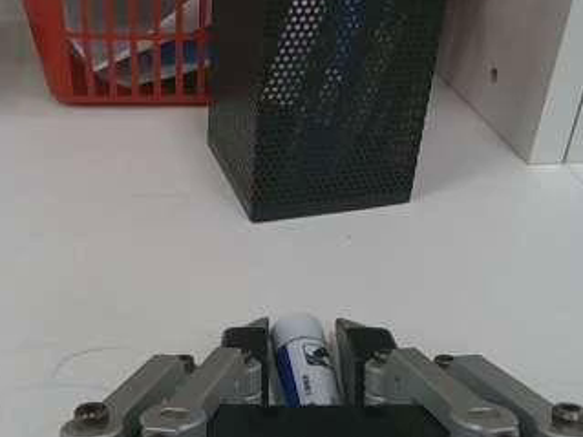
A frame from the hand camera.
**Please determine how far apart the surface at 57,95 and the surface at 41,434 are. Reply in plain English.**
It comes to 0.210 m.

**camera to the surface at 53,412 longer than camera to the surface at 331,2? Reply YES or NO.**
NO

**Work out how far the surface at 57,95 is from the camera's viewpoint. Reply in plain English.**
I'd estimate 0.357 m.

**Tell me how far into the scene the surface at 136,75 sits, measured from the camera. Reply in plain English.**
Maybe 0.347 m.

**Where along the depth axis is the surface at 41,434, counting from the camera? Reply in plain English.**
The camera is 0.192 m from the surface at 41,434.

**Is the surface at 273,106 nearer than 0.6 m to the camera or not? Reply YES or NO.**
YES

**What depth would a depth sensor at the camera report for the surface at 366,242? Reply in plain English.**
Somewhere near 0.279 m.

